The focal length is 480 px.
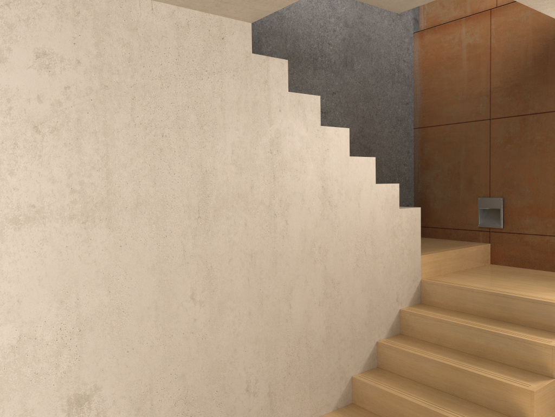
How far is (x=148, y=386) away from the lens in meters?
2.30

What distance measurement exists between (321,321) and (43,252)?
1.67 metres

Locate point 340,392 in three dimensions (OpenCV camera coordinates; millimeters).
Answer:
(404, 1188, 3104)

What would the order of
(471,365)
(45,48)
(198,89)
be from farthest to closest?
(471,365)
(198,89)
(45,48)

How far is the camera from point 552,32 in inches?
147

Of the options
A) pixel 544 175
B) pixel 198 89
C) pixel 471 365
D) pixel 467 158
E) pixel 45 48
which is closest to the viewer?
pixel 45 48

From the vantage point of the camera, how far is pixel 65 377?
2067 mm

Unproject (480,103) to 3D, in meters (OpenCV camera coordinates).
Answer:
(1.78, -0.92, 4.22)

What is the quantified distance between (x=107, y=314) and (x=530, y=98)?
140 inches

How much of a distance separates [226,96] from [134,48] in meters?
0.52

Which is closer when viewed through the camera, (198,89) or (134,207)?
(134,207)

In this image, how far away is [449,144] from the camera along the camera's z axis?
447 centimetres

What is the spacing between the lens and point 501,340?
287 cm

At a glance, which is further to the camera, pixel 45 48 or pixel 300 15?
pixel 300 15

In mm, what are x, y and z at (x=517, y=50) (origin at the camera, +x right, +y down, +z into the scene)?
(1968, -1296, 3944)

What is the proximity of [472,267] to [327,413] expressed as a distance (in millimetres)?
1841

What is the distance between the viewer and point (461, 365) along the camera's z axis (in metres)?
2.85

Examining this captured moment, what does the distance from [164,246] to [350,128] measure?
242cm

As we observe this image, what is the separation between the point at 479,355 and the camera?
2979 mm

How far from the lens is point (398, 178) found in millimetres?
4658

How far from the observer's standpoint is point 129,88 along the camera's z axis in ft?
7.22

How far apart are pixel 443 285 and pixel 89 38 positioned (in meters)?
2.74

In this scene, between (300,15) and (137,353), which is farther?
(300,15)
